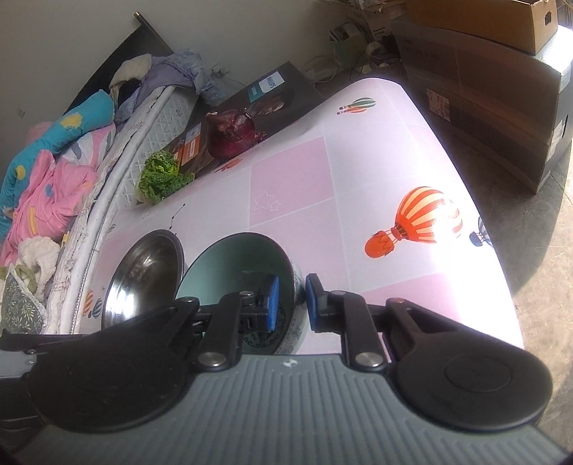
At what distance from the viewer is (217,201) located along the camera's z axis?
346 millimetres

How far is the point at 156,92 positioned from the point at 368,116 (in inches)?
45.37

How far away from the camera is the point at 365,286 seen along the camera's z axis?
19.2 centimetres

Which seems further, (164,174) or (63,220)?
(63,220)

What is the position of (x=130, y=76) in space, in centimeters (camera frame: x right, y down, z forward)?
(-91.7, -82.3, 116.4)

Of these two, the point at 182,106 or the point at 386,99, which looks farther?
the point at 182,106

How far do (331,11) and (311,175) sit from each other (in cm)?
139.6

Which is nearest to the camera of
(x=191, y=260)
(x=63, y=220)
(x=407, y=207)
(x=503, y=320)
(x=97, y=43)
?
(x=503, y=320)

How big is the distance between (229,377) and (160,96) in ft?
4.32

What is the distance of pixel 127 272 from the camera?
304 mm

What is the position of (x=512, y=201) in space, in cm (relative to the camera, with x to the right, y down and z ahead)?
(62.5, -5.1, 56.0)

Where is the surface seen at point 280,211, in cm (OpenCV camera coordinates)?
(-1.1, -0.8, 28.2)

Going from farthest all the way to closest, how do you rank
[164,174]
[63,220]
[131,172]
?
1. [131,172]
2. [63,220]
3. [164,174]

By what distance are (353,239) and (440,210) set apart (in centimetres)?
8.0

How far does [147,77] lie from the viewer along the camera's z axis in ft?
3.76

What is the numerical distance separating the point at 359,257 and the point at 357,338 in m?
0.15

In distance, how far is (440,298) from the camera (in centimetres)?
16.0

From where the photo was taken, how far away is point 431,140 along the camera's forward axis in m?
0.26

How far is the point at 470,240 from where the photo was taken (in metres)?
0.18

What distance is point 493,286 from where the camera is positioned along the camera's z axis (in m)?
0.15

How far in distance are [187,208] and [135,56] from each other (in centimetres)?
150.5

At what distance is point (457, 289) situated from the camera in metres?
0.16

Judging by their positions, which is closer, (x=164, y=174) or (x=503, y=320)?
(x=503, y=320)
